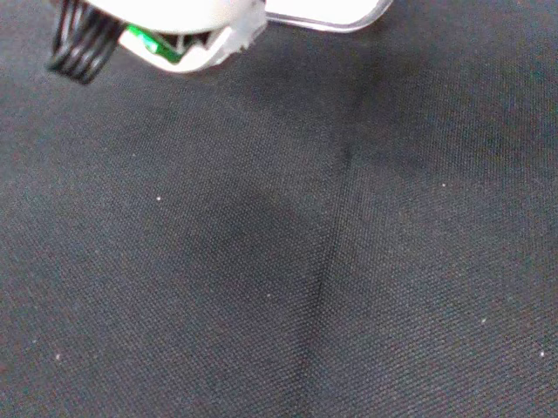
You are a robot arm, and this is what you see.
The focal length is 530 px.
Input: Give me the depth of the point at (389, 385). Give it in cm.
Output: 11.1 cm
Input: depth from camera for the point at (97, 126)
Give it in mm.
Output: 150 mm
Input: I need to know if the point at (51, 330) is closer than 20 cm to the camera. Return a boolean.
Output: True
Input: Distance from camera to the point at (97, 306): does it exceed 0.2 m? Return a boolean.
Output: False
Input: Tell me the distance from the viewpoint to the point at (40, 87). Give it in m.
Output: 0.159 m
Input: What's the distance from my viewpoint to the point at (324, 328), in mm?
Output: 118 mm
